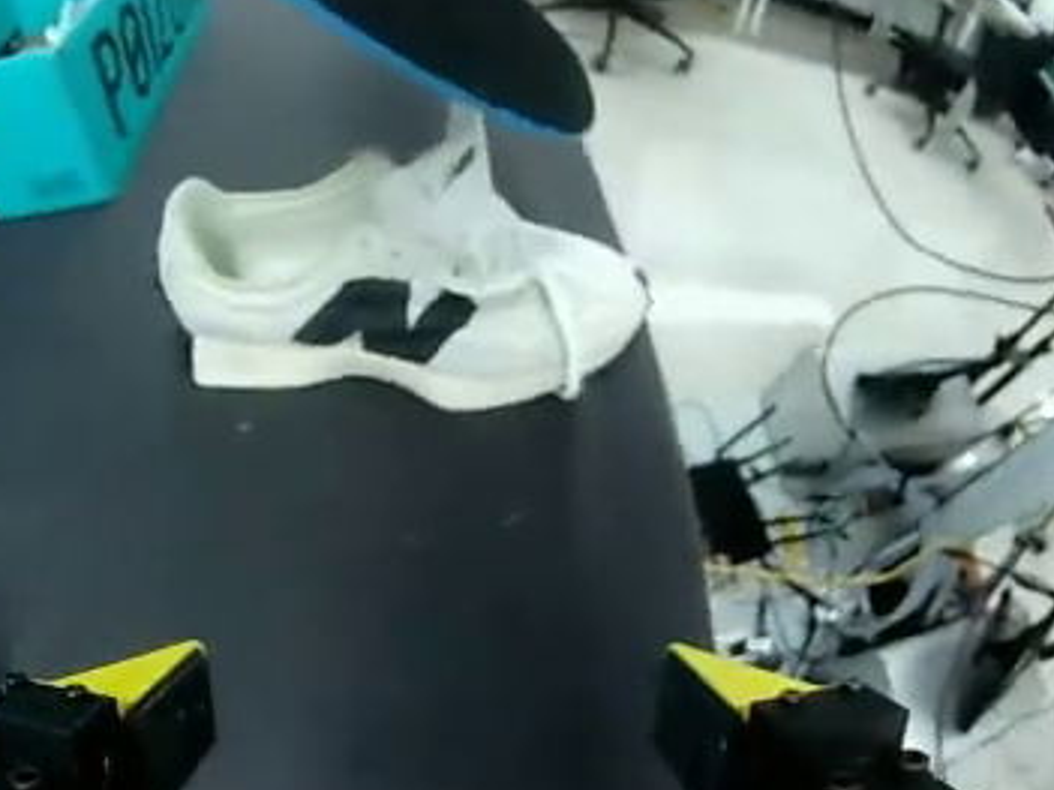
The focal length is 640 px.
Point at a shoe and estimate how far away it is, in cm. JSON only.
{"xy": [388, 274], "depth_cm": 31.4}
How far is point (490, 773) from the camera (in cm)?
27.9
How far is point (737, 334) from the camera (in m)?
1.419
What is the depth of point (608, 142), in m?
1.764
